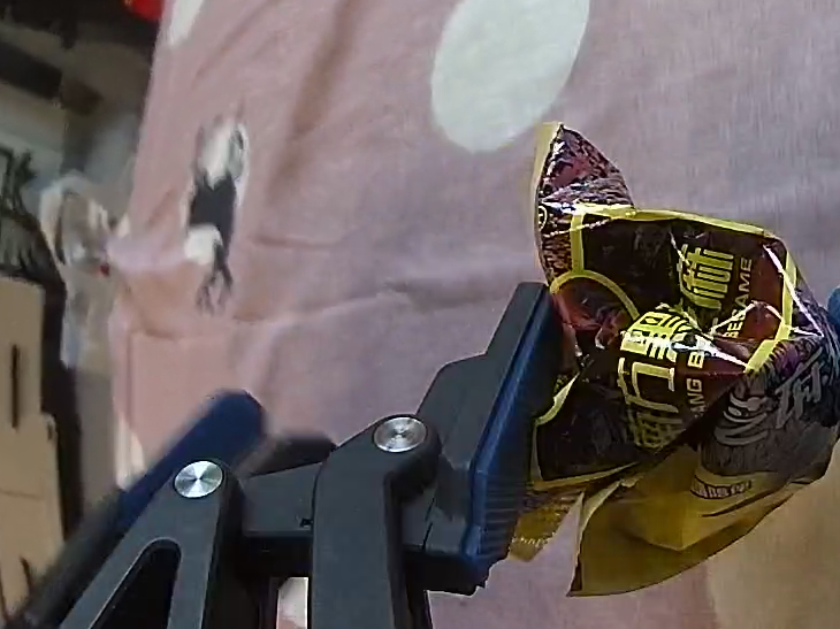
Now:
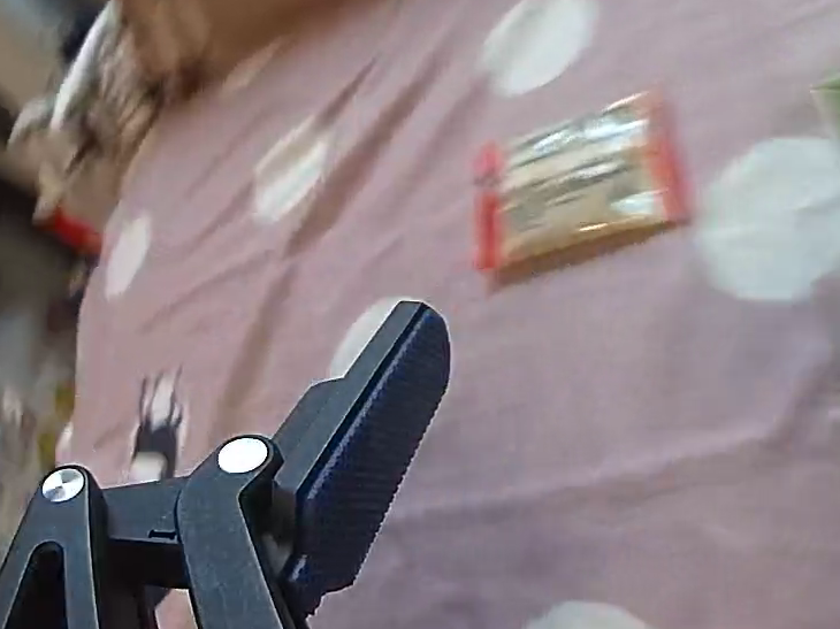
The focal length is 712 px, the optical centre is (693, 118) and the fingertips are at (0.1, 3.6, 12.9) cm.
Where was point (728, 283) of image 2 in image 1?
out of view
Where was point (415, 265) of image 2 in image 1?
out of view
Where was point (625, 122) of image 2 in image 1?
out of view
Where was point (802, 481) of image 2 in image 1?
out of view
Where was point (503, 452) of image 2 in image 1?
[720, 142]
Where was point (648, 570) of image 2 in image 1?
out of view
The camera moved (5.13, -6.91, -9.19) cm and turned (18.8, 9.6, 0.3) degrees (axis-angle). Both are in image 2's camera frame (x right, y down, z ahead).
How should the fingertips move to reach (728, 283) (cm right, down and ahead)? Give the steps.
Match in image 1: out of view, so can't triangulate
Depth by eye ≈ 26.1 cm
Right of the camera ≈ 1.3 cm
Down from the camera ≈ 6.2 cm
Offset = (right, down, depth) − fingertips = (1.3, 6.2, 26.1) − (0.1, 3.6, 12.9) = (1.2, 2.6, 13.2) cm
Is that point where the fingertips would close? no
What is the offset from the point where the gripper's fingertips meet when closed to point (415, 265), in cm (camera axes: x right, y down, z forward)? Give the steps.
Match in image 1: out of view, so can't triangulate
Depth by eye ≈ 32.0 cm
Right of the camera ≈ -13.4 cm
Down from the camera ≈ 7.1 cm
Offset = (right, down, depth) − fingertips = (-13.4, 7.1, 32.0) − (0.1, 3.6, 12.9) = (-13.5, 3.5, 19.1) cm
Is that point where the fingertips would close? no
